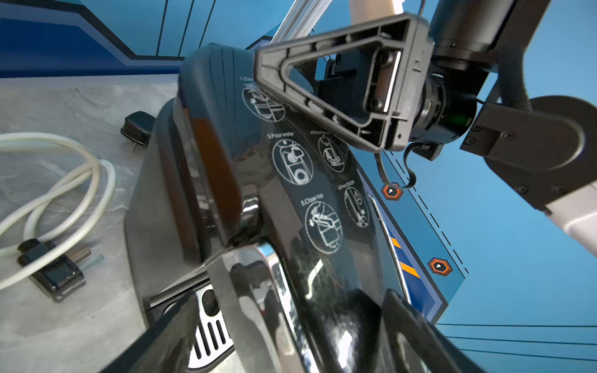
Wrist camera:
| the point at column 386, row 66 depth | 105 mm |
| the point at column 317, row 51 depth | 97 mm |
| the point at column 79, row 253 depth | 212 mm |
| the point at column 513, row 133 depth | 134 mm |
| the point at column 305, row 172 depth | 98 mm |
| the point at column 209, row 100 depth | 95 mm |
